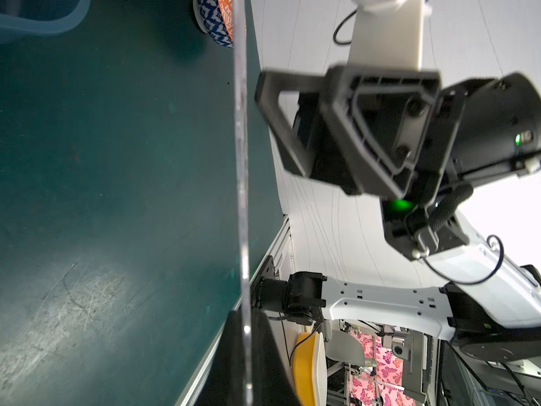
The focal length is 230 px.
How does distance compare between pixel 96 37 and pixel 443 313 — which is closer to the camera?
pixel 96 37

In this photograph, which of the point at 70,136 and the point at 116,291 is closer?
the point at 70,136

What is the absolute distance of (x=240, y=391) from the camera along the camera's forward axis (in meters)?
0.061

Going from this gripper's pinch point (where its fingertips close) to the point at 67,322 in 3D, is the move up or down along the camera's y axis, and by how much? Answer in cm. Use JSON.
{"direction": "down", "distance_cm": 4.2}

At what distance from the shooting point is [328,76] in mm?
101

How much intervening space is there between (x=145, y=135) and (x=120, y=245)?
0.116m

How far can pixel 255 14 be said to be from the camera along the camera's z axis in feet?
1.875

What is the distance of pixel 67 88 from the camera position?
0.563ft

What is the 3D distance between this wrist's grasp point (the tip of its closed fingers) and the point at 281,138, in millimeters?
84

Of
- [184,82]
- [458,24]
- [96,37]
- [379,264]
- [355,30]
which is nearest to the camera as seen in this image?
[355,30]

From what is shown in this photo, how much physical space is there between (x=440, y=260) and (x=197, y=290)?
0.306m

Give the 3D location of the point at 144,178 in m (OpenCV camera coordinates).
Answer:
(-0.142, -0.026, 0.242)

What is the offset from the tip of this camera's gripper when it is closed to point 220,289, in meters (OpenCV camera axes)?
(-0.077, 0.088, 0.284)

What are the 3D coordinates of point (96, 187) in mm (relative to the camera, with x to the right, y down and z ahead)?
(-160, -13, 193)

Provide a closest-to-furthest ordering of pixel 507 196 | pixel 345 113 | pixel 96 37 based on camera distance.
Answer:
pixel 345 113, pixel 96 37, pixel 507 196

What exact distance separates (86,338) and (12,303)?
0.216 ft

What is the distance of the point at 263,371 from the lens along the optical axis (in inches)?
2.55

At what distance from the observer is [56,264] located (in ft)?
0.536

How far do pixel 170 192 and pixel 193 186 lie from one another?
0.147ft

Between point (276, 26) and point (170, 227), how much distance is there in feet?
1.843

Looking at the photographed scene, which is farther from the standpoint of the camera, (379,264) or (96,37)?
(379,264)

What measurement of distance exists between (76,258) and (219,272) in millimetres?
225

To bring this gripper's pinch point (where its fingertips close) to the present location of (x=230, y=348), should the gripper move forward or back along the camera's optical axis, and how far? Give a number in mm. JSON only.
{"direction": "back", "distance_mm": 24}

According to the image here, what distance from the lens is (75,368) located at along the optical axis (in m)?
0.175

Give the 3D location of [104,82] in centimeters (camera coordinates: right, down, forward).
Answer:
(-16.0, -10.9, 20.1)

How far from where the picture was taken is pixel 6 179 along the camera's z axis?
0.137 meters

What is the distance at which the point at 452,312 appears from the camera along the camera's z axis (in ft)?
1.330
